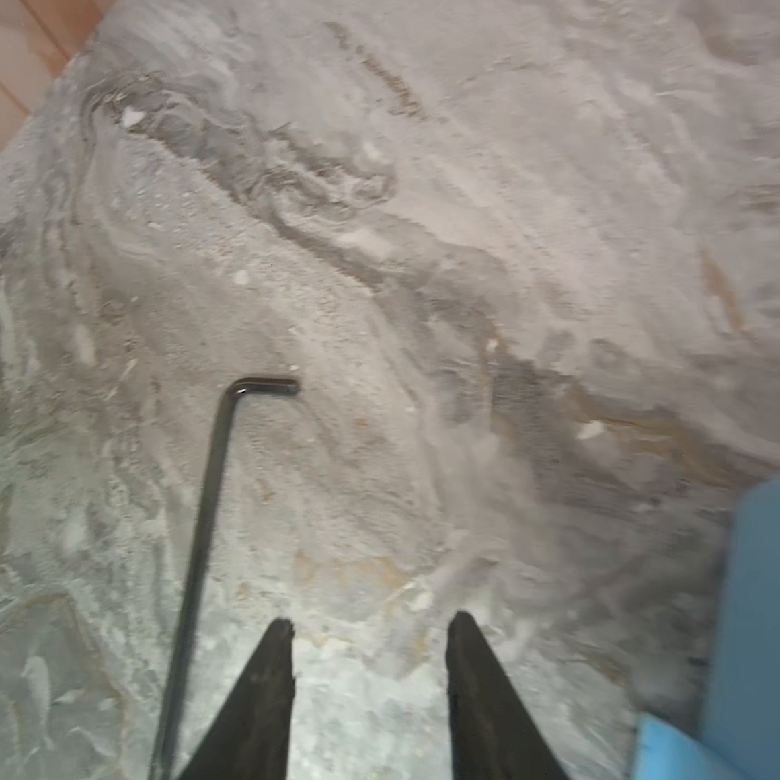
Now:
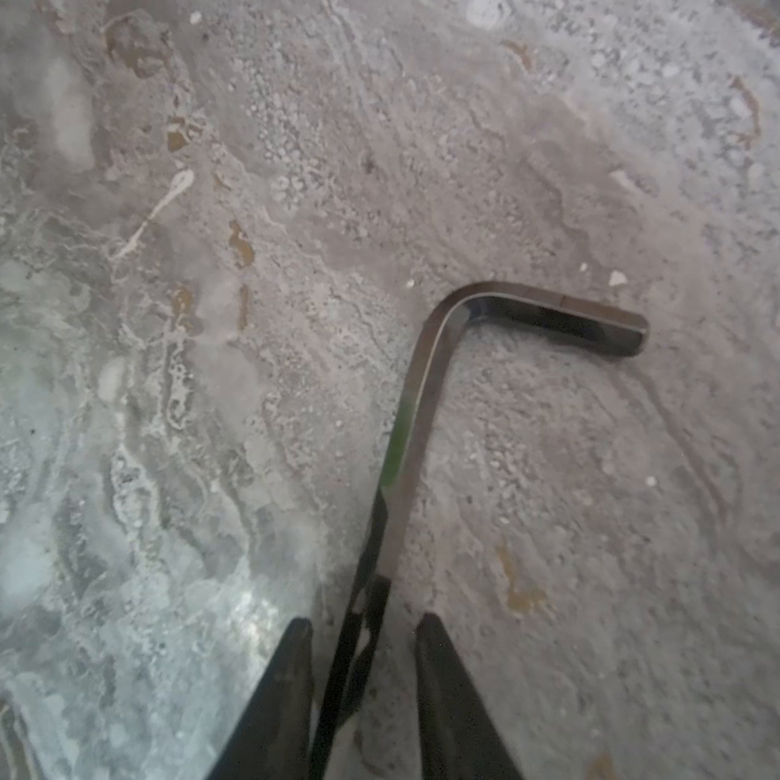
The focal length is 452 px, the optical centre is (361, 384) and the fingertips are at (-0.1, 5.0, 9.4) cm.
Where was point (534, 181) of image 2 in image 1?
[262, 337]
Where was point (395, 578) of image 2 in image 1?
[219, 500]
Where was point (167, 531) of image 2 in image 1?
[131, 504]
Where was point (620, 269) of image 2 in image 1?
[294, 364]
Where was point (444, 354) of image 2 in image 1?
[231, 409]
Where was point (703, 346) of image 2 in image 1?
[324, 386]
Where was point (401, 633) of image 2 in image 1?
[223, 521]
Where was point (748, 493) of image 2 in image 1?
[343, 436]
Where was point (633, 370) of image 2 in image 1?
[300, 400]
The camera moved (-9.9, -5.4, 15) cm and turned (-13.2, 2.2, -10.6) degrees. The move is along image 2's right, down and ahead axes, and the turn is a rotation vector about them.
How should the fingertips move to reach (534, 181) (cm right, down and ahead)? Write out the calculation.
Match in image 1: (262, 337)
Lens distortion: small
Corrected for the turn = (262, 337) rotated by (13.2, -2.2, 10.6) degrees = (259, 206)
Disparity in x = 259 − 534 = -275 px
Pixels from centre = 259 − 361 = -102 px
Depth = (focal length × move right − pixels from centre × move ahead) / disparity = (452 × (-9.9) − (-102) × 15) / (-275) = (-4474.8 − (-1530)) / (-275) = -2944.8 / (-275) = 10.7 cm
Right of the camera ≈ 4.1 cm
Down from the camera ≈ -4.5 cm
Offset = (right, down, depth) − fingertips = (4.1, -4.5, 10.7) − (-0.1, 5.0, 9.4) = (4.2, -9.5, 1.3) cm
Would the fingertips close on that exact spot? no
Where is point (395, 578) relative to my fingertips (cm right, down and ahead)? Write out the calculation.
Match in image 1: (219, 500)
Lens distortion: small
Corrected for the turn = (219, 500) rotated by (13.2, -2.2, 10.6) degrees = (194, 366)
Disparity in y = 366 − 578 = -212 px
Pixels from centre = 366 − 384 = -18 px
Depth = (focal length × move down − pixels from centre × move ahead) / disparity = (452 × (-5.4) − (-18) × 15) / (-212) = (-2440.8 − (-270)) / (-212) = -2170.8 / (-212) = 10.2 cm
Right of the camera ≈ 0.8 cm
Down from the camera ≈ 4.1 cm
Offset = (right, down, depth) − fingertips = (0.8, 4.1, 10.2) − (-0.1, 5.0, 9.4) = (0.9, -0.9, 0.8) cm
Would the fingertips close on that exact spot? maybe
